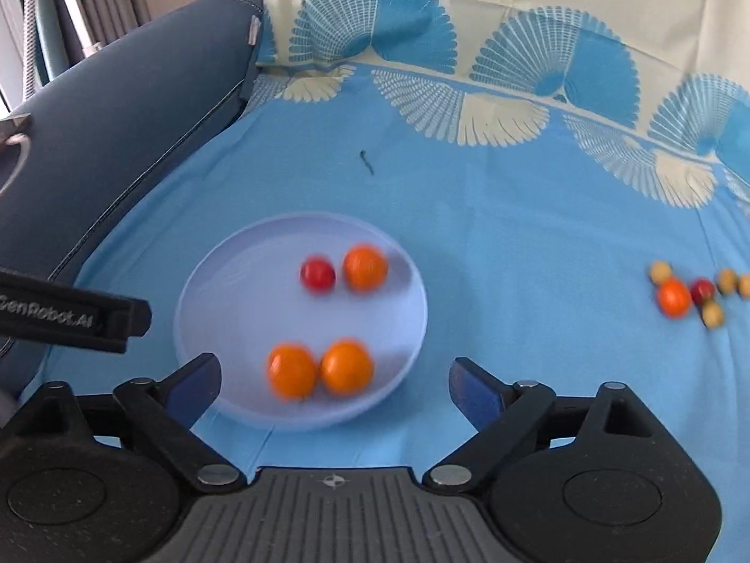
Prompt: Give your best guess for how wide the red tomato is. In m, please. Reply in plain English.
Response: The width across the red tomato works out to 0.030 m.

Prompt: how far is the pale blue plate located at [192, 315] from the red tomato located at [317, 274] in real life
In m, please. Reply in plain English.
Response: The distance separating the red tomato and the pale blue plate is roughly 0.107 m.

